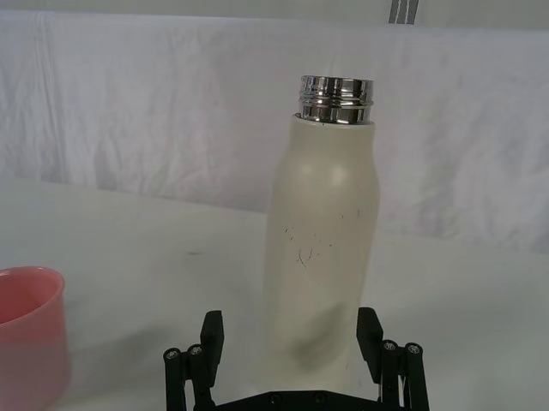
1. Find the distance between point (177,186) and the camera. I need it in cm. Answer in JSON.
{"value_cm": 68.1}
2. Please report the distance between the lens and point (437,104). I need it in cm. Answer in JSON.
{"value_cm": 51.2}
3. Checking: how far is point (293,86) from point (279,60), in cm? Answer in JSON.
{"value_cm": 4.7}
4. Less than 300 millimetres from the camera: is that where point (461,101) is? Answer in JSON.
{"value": false}
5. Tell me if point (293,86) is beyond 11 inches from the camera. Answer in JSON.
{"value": true}
